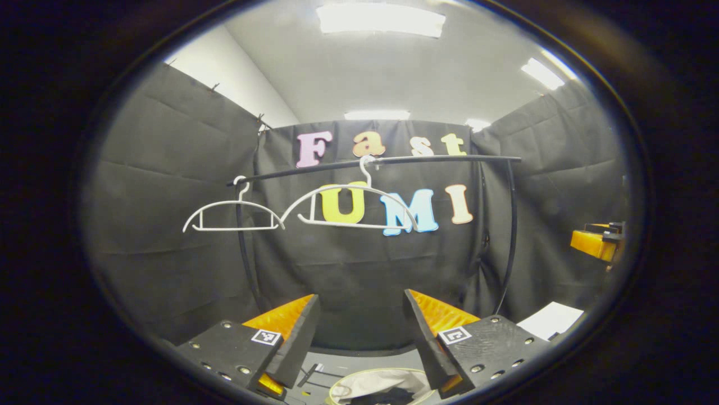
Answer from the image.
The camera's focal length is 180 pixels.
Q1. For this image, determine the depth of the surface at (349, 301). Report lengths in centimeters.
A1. 105.8 centimeters, roughly.

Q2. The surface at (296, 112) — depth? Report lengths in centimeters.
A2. I'd say 246.3 centimeters.

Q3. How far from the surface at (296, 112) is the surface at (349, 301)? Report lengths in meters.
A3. approx 2.985 meters

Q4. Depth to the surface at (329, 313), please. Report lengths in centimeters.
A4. It's roughly 103.2 centimeters from the lens.

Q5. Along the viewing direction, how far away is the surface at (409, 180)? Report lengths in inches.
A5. About 48.0 inches.

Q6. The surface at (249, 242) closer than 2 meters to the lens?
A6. yep

